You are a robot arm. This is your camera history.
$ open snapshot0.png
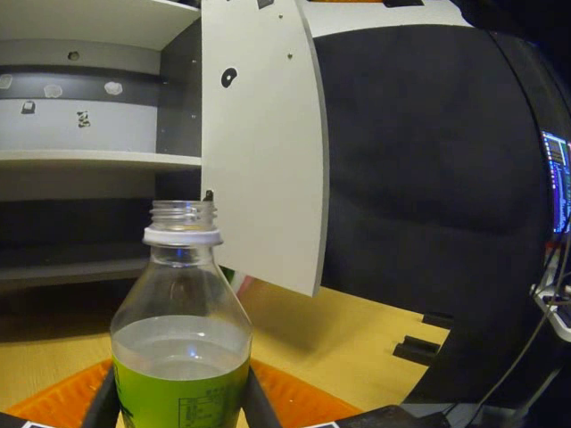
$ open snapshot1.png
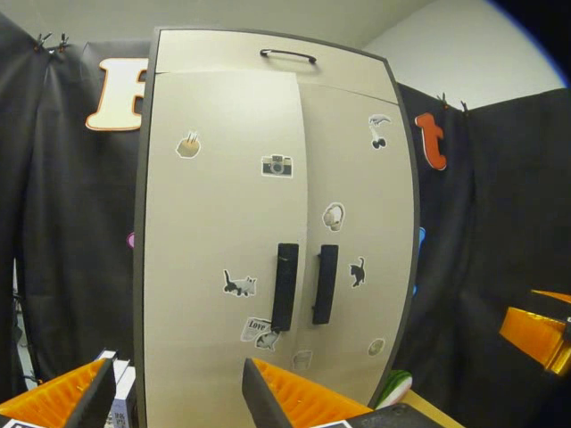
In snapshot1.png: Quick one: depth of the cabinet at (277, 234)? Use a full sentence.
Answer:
The camera is separated from the cabinet at (277, 234) by 404 mm.
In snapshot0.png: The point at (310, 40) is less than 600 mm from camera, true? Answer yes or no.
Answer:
yes
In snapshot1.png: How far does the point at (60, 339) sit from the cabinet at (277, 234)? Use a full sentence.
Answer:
distance from the cabinet at (277, 234) to the point at (60, 339) is roughly 716 mm
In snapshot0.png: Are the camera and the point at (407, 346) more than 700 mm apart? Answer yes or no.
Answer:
no
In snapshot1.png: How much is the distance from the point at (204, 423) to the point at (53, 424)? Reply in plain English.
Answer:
Straight-line distance, the point at (204, 423) to the point at (53, 424): 477 mm.
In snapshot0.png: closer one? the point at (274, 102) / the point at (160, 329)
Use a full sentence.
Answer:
Between the point at (160, 329) and the point at (274, 102), the nearer to the camera turns out to be the point at (160, 329).
